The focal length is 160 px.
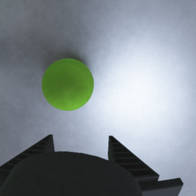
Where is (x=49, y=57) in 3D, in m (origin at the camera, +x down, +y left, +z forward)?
(-0.050, 0.060, 0.192)

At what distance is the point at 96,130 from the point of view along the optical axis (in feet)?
0.731

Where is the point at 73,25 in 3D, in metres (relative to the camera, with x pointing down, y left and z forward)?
(-0.086, 0.029, 0.177)

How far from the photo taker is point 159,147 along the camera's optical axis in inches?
9.01

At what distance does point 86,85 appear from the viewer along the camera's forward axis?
155 millimetres

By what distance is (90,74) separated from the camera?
0.162m

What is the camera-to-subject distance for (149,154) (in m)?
0.234

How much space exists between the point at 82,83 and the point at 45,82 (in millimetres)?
36

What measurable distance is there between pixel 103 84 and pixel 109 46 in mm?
48

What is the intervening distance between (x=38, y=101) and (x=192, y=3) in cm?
24.7

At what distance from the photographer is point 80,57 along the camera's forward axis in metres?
0.190

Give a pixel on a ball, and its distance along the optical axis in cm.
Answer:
[67,84], 14.5 cm

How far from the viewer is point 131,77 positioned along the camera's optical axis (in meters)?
0.195

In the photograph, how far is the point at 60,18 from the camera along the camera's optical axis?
0.573 feet
